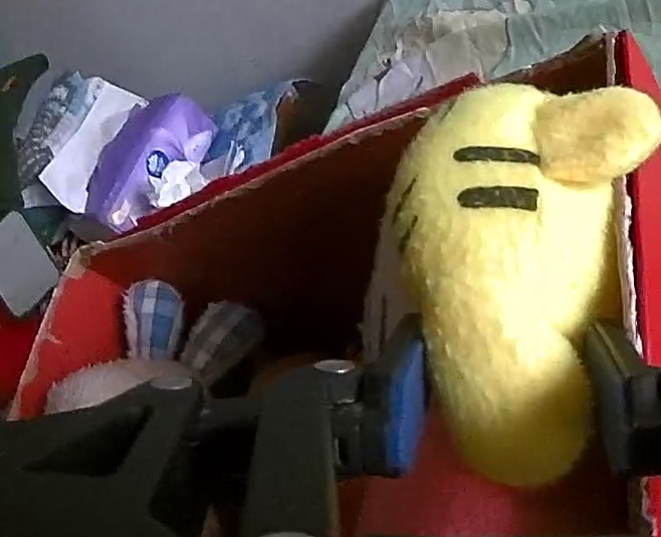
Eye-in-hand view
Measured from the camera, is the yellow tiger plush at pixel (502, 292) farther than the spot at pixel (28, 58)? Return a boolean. false
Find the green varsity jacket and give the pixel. can't see any green varsity jacket
